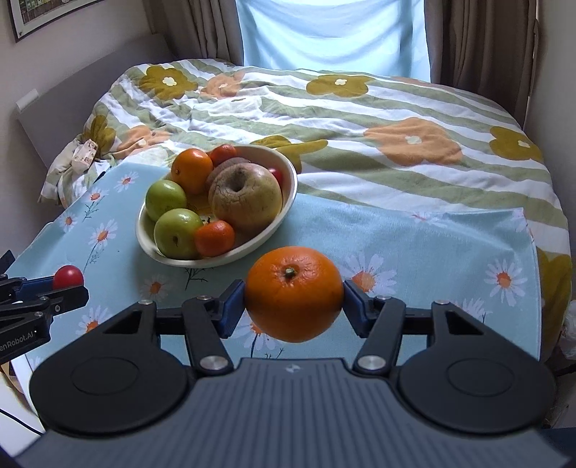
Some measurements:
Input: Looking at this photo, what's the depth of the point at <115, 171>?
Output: Depth: 45.2 cm.
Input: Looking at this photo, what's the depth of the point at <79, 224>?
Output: Depth: 36.6 cm.
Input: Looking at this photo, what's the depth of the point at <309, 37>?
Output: Depth: 128.4 cm.
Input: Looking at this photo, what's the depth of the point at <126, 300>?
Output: Depth: 25.6 cm.
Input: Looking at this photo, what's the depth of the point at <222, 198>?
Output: Depth: 25.0 cm.
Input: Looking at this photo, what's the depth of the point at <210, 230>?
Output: Depth: 23.5 cm.
